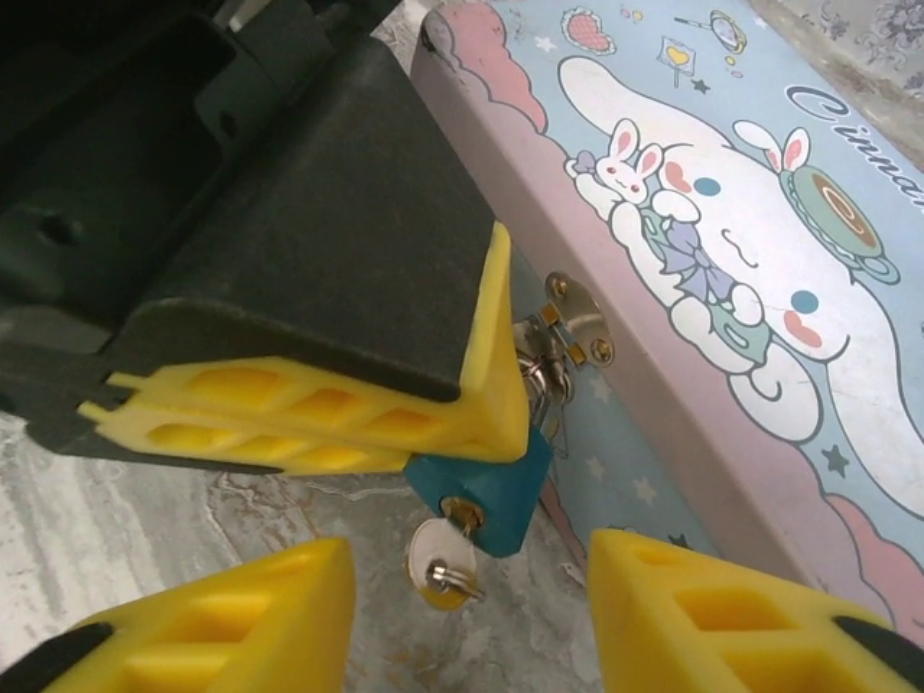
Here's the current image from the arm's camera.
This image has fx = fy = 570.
1. Which item is closer to the fingertips of the robot's gripper, the tin box at (751, 289) or the padlock at (484, 484)?
The padlock
2. To reach the tin box at (751, 289), does the metal latch at (576, 325) need to go left or right, judging by the image?
Right
3. With respect to the picture, does the metal latch at (576, 325) head down or up to reach the padlock at (484, 484)?
Down
